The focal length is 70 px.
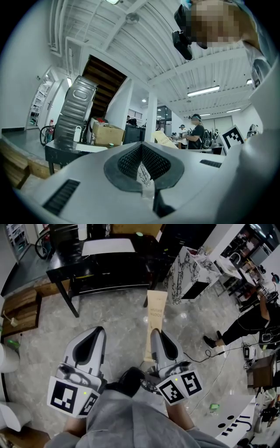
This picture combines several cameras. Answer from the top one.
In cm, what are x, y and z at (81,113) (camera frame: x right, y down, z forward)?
(-111.1, 5.3, 98.6)

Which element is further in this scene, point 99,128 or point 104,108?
point 104,108

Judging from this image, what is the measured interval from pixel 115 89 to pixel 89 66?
1155mm

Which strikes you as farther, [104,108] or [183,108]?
[183,108]

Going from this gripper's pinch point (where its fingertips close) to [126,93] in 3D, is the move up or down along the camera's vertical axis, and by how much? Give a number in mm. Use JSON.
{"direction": "up", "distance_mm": 596}

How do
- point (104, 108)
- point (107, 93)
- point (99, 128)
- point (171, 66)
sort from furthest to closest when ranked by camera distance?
point (104, 108) → point (107, 93) → point (171, 66) → point (99, 128)

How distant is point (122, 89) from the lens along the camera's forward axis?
2337 millimetres

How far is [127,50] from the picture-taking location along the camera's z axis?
1.279 m

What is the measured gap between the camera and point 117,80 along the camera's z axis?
210.6 cm

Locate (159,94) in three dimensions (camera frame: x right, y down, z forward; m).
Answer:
(0.800, -0.683, 2.703)

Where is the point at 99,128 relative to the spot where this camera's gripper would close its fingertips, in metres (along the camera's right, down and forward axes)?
(-0.691, 0.245, 0.877)

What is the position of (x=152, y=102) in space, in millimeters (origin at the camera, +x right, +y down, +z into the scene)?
(400, -271, 2280)

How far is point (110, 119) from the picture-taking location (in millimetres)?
2238

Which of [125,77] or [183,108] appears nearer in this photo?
[125,77]

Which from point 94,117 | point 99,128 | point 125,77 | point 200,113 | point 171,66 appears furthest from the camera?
point 200,113

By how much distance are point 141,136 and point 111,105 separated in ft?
5.744

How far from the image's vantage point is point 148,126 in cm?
206.4

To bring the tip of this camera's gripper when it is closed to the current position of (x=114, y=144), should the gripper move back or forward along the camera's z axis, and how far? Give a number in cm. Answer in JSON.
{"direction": "forward", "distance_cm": 101.4}

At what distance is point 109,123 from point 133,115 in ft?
12.965

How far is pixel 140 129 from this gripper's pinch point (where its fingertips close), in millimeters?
2026

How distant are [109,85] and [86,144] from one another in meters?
2.008

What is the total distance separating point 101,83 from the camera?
1929 millimetres

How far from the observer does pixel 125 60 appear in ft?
5.039

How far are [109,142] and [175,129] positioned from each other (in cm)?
643.5

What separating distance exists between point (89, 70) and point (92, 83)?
0.805m

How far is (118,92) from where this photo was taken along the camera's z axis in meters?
2.584

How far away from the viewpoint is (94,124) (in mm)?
1187
